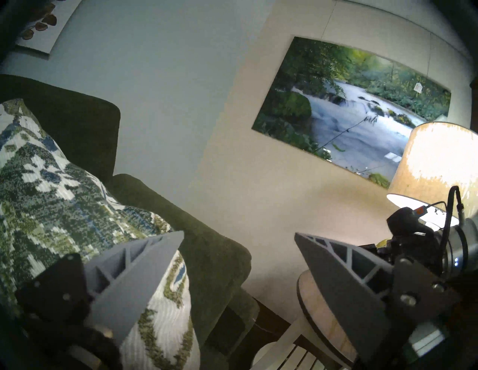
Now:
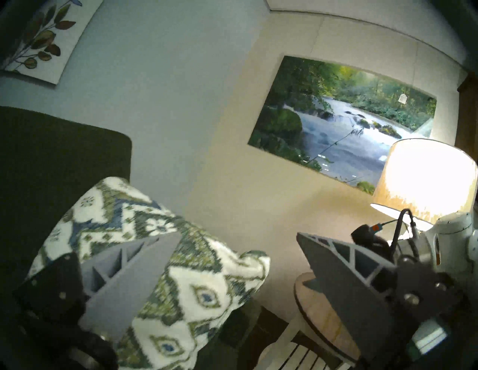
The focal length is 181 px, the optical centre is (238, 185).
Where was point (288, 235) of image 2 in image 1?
[292, 230]
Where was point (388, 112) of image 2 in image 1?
[404, 100]
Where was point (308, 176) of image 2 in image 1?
[317, 165]
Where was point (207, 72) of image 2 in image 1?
[211, 48]
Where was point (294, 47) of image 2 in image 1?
[306, 29]
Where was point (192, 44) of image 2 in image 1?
[197, 17]
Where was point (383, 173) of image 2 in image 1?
[403, 159]
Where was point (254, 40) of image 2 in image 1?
[264, 21]
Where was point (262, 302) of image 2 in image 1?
[260, 297]
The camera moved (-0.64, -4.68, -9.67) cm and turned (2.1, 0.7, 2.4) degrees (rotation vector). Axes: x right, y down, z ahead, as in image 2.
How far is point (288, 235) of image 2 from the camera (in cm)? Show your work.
Same point in image 1: (292, 230)
Lens distortion: small
With the camera's turn undone = (292, 230) rotated by (-2.1, -0.7, -2.4) degrees = (292, 235)
Disparity in x = 292 - 288 = 4 px, too small to triangulate
Depth by eye ≈ 133.5 cm
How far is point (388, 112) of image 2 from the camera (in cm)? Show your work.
Same point in image 1: (404, 100)
Lens distortion: too large to triangulate
Depth by eye ≈ 106.3 cm
